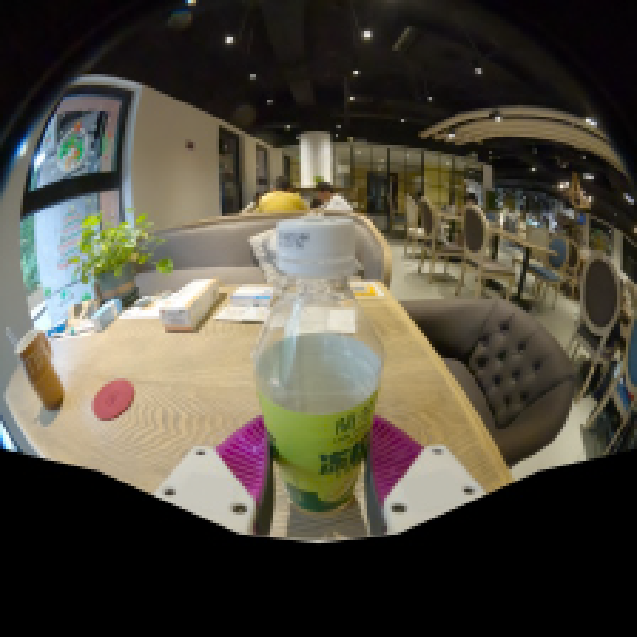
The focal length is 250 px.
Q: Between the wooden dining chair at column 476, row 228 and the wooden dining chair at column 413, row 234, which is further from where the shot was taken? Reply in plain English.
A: The wooden dining chair at column 413, row 234.
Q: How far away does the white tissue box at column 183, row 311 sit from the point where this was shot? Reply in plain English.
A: Looks like 42.0 centimeters.
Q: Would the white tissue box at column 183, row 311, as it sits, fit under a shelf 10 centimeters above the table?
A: Yes.
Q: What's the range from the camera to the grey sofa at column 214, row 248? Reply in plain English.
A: It's about 149.3 centimeters away.
